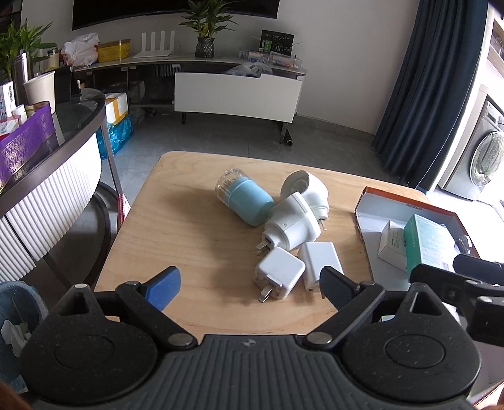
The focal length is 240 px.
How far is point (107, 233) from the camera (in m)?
0.664
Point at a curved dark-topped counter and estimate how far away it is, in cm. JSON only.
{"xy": [78, 126], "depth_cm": 32.9}
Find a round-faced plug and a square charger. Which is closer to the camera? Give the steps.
Round-faced plug: at (307, 187), depth ≈ 28.0 cm
Square charger: at (278, 274), depth ≈ 21.4 cm
Depths: 21.4 < 28.0
Closer to the camera: square charger
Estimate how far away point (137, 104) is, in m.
1.101
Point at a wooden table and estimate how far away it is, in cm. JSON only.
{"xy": [189, 239], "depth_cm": 26.1}
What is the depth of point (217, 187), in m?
0.291
